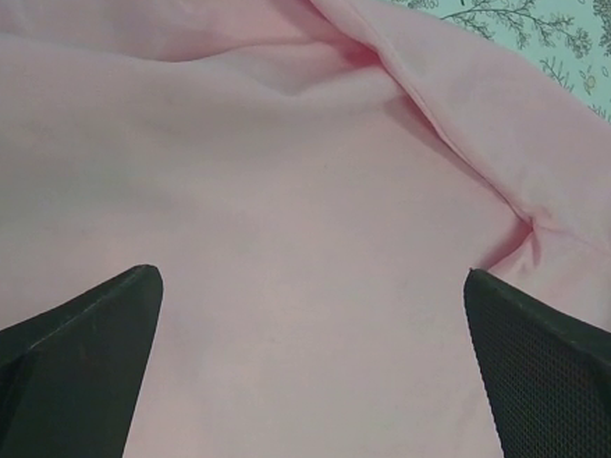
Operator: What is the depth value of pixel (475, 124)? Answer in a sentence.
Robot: From where the picture was taken, pixel (475, 124) is about 12.3 inches away.
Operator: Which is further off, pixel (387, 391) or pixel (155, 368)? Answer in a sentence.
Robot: Checking pixel (387, 391) against pixel (155, 368), the farther from the camera turns out to be pixel (387, 391).
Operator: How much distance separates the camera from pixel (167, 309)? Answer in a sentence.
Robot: The depth of pixel (167, 309) is 10.3 inches.
